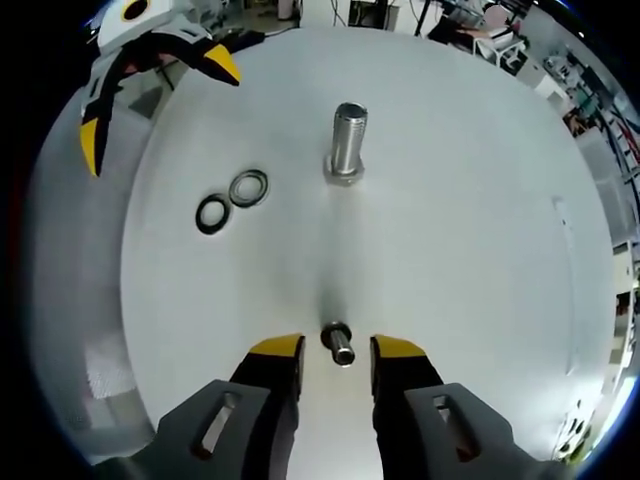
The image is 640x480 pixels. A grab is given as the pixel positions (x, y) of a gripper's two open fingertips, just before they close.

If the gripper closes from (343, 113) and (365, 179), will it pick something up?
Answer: Yes

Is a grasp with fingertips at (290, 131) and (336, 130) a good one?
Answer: No

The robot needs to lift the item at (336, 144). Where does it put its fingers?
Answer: [[322, 141], [371, 146]]

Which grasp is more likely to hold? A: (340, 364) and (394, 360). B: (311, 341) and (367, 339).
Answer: B

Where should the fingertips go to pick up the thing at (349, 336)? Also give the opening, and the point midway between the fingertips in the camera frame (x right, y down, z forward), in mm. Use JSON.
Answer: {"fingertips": [[313, 349], [362, 332]], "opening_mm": 34, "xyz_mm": [6, 63, 128]}

